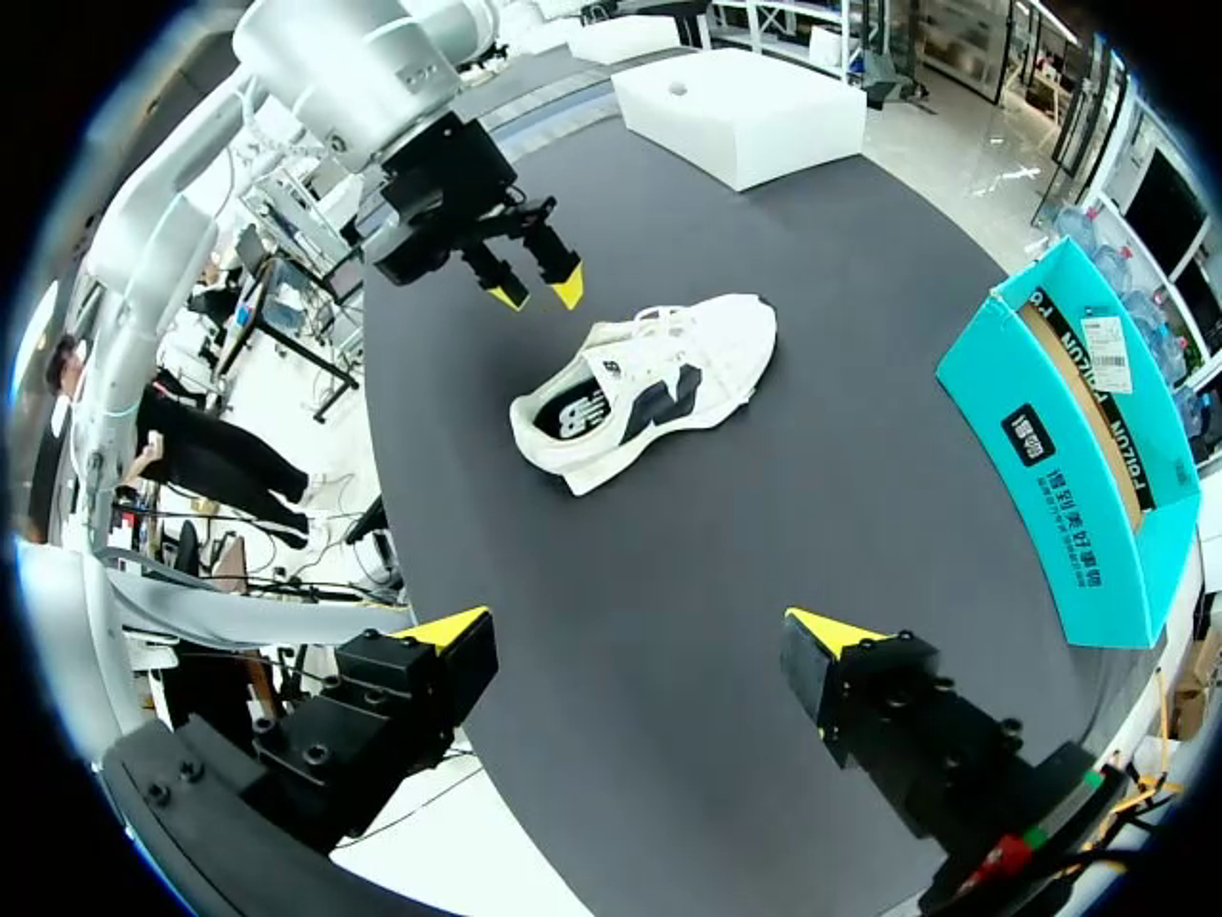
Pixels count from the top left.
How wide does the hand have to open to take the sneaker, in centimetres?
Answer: 11.8 centimetres
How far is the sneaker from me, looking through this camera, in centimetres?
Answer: 33.9 centimetres
